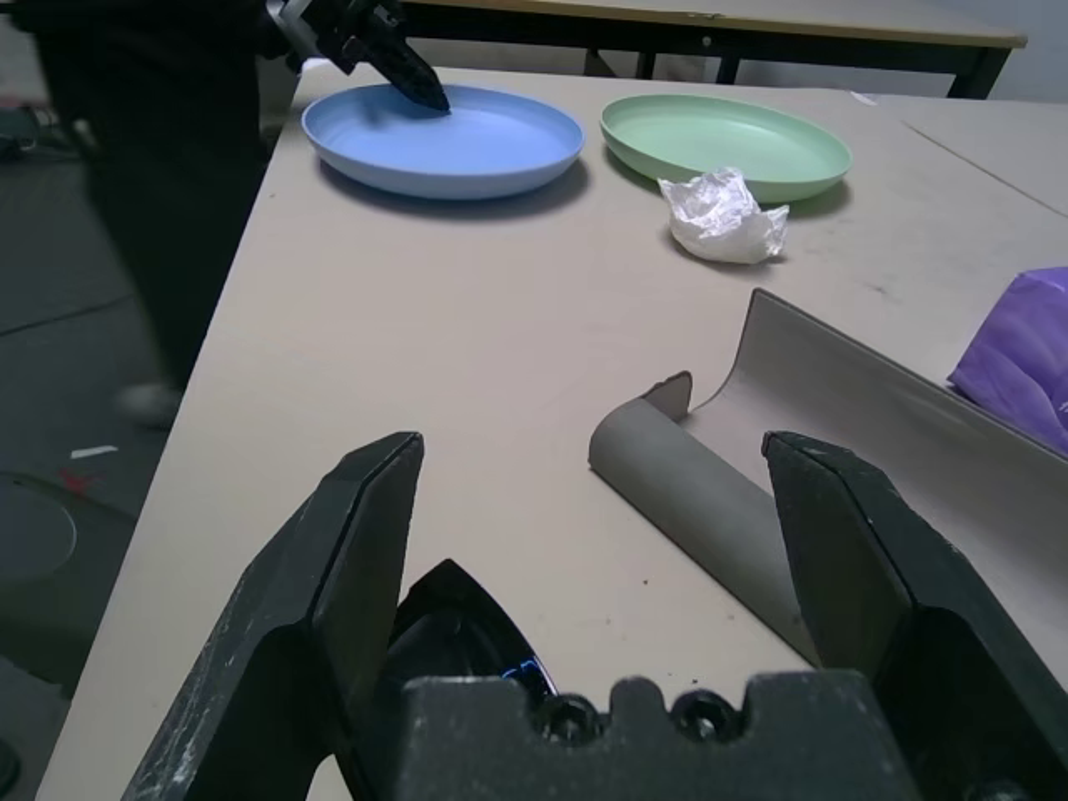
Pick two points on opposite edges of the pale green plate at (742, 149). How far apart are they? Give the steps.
Physical span: about 18.7 cm
Edges: (603, 118), (844, 173)
Span in pixels = sqrt((844 - 603)^2 + (173 - 118)^2) = 247 px
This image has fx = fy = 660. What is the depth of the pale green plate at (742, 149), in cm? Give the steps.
Distance = focal length * physical span / span in pixels = 660 * 18.7 / 247 = 50.0 cm
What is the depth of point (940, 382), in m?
0.321
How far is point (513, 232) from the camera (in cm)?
39.8
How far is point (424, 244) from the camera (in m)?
0.375
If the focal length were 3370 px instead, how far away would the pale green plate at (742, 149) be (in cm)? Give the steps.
Distance = focal length * physical span / span in pixels = 3370 * 18.7 / 247 = 255.1 cm
